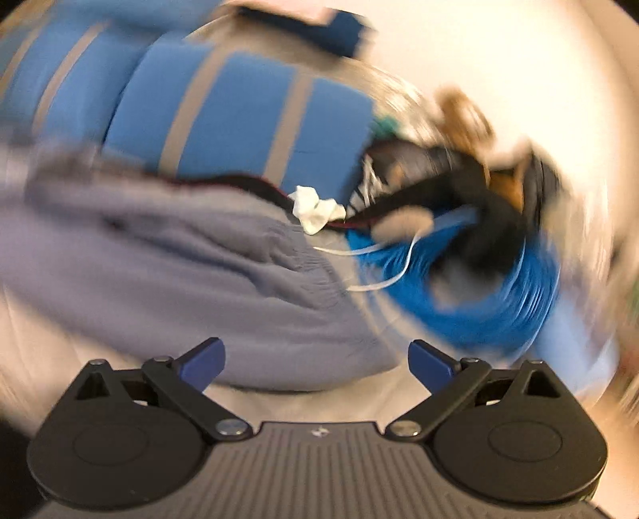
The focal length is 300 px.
please estimate depth for the surface at (x=521, y=451)
Report lengths in inches. -> 1.6 inches
please estimate depth for the surface at (x=354, y=337)
Report lengths in inches. -> 9.7 inches
please estimate depth for the surface at (x=310, y=185)
Report lengths in inches. -> 23.8 inches
please estimate depth for the surface at (x=403, y=309)
Report lengths in inches. -> 15.8 inches
please estimate depth for the surface at (x=468, y=173)
Report lengths in inches. -> 22.7 inches
please estimate depth for the surface at (x=478, y=88)
Report lengths in inches. -> 33.8 inches
Say the depth of the surface at (x=76, y=367). Report lengths in inches. -> 5.3 inches
Give me the direct distance from the surface at (x=468, y=173) to the surface at (x=478, y=88). Report lengths in inches. -> 24.8 inches
